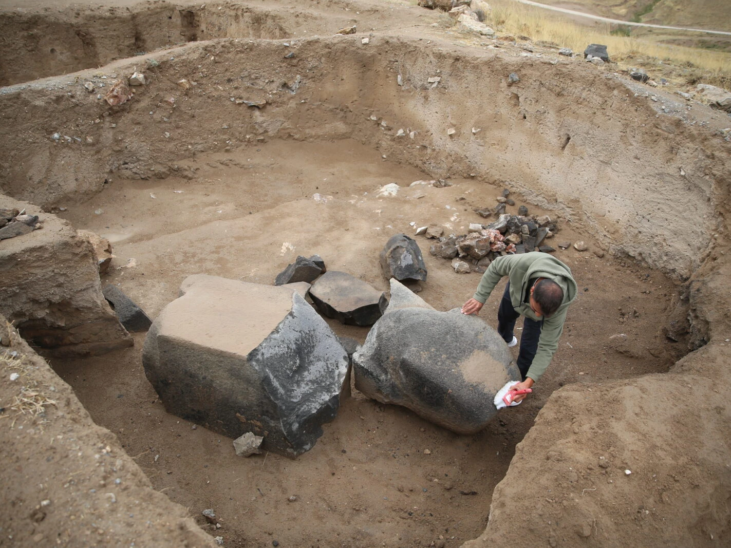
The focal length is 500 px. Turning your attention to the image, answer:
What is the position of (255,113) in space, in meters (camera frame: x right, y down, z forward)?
(-1.58, -2.30, 7.16)

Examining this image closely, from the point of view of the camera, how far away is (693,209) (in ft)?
15.0

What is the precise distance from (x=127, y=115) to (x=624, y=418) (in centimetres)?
639

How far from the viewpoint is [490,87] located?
6198 mm

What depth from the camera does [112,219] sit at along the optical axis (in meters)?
6.03

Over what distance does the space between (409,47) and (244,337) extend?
17.6 feet

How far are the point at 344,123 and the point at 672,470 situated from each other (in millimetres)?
6253

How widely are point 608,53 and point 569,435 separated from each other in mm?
6464

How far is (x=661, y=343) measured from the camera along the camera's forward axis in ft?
13.8

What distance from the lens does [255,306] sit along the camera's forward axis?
3.24 meters

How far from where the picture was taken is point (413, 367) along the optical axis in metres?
3.11

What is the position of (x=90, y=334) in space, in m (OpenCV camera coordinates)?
(-2.11, 0.46, 3.83)

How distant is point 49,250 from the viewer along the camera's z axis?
3.43 metres

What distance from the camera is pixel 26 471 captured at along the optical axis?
6.77 feet

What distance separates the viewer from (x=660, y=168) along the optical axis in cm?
478

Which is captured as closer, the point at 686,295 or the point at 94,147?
the point at 686,295

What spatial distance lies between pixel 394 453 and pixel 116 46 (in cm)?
877

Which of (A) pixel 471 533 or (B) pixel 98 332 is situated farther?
(B) pixel 98 332

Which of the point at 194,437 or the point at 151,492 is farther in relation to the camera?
the point at 194,437

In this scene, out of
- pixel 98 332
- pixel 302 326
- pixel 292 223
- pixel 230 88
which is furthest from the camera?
pixel 230 88

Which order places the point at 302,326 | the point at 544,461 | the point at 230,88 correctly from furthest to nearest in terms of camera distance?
the point at 230,88 → the point at 302,326 → the point at 544,461

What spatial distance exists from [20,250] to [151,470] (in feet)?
5.56

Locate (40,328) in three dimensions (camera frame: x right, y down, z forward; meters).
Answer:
(-2.36, 0.40, 3.64)
